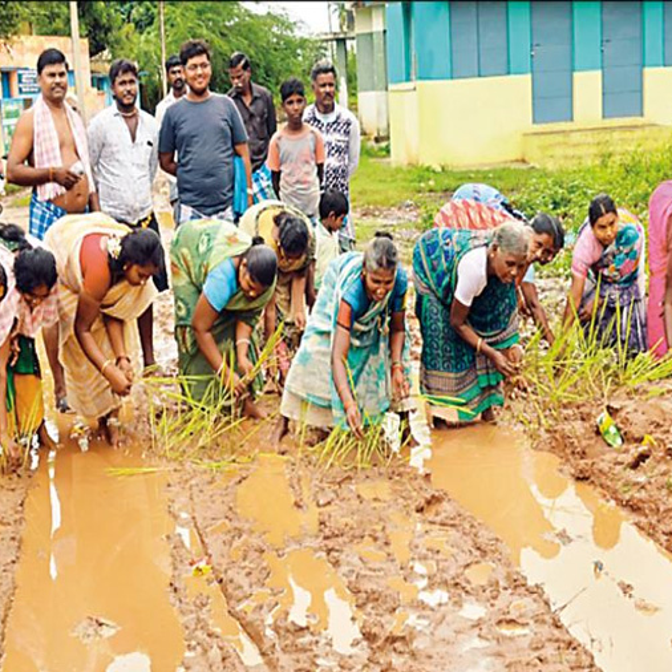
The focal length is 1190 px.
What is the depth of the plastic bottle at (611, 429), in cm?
623.4
